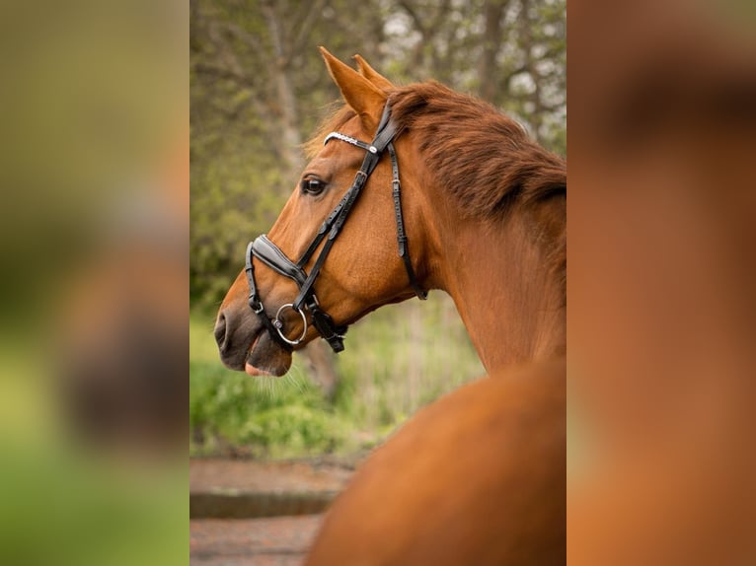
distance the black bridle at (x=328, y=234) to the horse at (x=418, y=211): 0.7 feet
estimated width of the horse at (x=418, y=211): 2.1 feet
